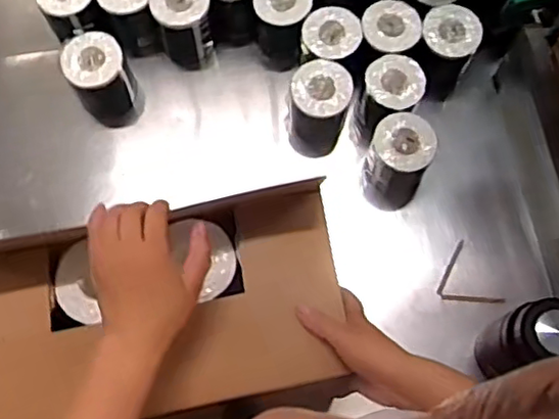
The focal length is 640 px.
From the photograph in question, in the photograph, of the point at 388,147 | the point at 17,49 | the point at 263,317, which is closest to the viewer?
the point at 263,317

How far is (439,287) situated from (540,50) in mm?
402

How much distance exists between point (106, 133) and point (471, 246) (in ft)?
2.09

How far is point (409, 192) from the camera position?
107.7 cm

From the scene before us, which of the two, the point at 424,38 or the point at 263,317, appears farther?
the point at 424,38

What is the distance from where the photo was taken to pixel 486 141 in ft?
3.76

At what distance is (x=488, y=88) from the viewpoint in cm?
115.2

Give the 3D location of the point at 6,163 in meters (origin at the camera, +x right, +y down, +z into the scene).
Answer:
(-0.460, -0.078, 1.082)

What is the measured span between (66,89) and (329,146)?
0.45m

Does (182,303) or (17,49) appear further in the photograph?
(17,49)

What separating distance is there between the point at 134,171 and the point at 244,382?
0.54m

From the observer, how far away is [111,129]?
108.4cm

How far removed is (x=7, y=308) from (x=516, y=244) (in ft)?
2.77

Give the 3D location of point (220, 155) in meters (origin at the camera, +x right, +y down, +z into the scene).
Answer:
(-0.103, -0.093, 1.109)

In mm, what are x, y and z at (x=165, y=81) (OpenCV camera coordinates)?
(-203, -227, 1134)

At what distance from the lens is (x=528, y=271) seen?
1.10 meters

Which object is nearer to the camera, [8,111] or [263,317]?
[263,317]

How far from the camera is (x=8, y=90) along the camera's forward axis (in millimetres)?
1075

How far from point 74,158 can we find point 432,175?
1.965ft

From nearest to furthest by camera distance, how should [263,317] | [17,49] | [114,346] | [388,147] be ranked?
[114,346] → [263,317] → [388,147] → [17,49]

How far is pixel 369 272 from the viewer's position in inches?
45.29

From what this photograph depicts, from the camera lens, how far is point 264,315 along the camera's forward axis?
66.1 cm

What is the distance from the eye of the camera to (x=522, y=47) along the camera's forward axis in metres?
0.99
